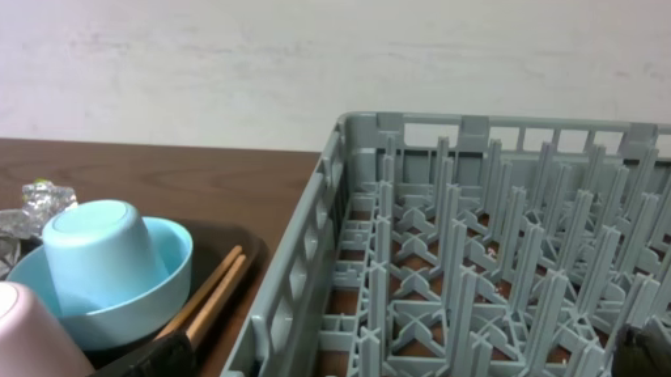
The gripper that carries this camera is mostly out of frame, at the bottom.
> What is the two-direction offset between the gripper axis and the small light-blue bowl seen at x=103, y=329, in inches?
Go 7.7 in left and 4.6 in down.
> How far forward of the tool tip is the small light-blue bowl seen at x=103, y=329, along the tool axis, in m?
0.150 m forward.
